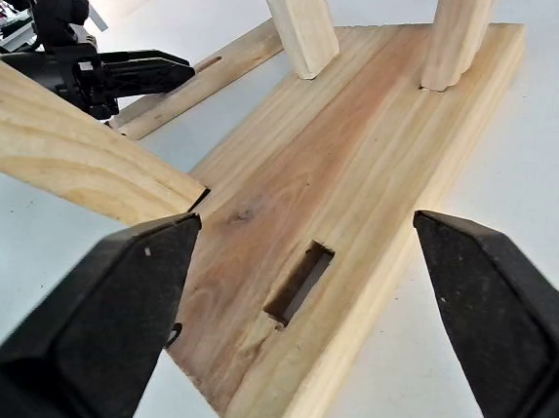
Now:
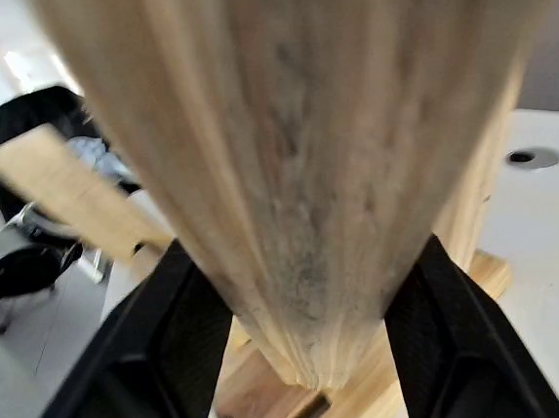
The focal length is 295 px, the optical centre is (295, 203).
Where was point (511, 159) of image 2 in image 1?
out of view
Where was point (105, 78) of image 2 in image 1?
out of view
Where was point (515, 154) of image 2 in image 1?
out of view
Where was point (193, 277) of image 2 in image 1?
on the gripper
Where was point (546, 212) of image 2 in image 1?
out of view
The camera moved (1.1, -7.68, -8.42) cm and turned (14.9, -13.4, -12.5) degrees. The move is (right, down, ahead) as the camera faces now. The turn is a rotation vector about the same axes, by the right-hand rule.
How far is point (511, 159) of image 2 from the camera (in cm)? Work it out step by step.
Match in image 1: out of view, so can't triangulate
Estimated depth: about 37.5 cm
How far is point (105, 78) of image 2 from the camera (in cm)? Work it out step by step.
Match in image 1: out of view, so can't triangulate
Estimated depth: about 4.3 cm
